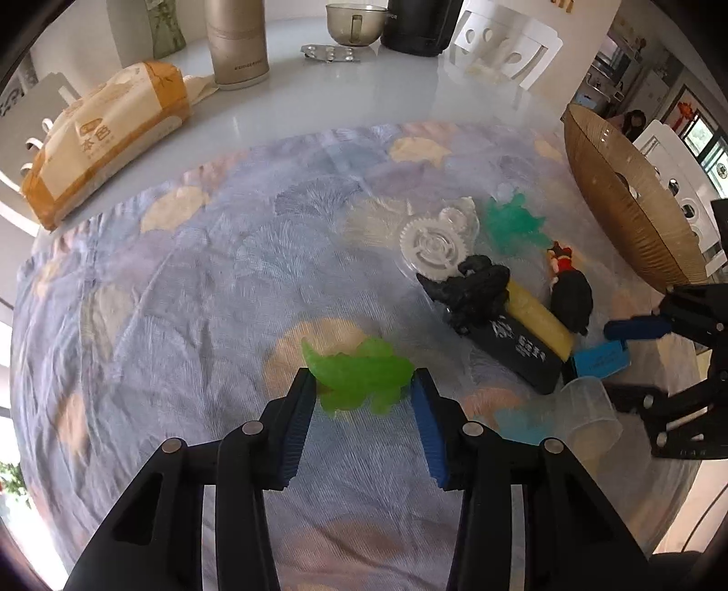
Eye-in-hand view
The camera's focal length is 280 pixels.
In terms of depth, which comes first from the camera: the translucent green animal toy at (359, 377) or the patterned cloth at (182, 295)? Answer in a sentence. The translucent green animal toy is closest.
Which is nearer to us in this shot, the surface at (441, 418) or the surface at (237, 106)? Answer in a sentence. The surface at (441, 418) is closer to the camera.
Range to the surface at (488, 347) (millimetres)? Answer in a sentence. The surface at (488, 347) sits about 135 mm away.
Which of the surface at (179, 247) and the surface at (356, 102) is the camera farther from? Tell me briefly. Farther: the surface at (356, 102)
